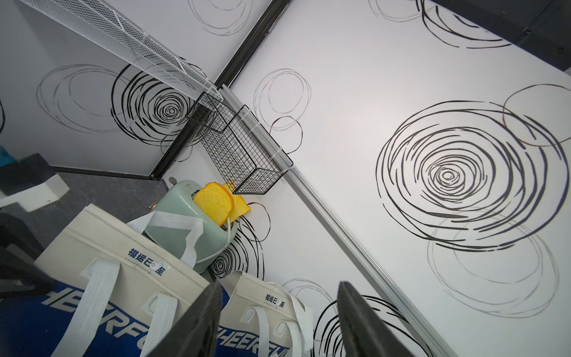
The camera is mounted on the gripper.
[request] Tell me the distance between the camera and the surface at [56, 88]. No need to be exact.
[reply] 46cm
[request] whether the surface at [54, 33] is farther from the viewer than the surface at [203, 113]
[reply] no
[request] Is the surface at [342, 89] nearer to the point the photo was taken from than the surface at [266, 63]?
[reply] yes
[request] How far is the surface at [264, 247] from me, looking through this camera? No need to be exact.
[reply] 64cm
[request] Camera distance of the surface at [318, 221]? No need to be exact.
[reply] 57cm
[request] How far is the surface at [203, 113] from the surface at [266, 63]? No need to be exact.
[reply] 28cm
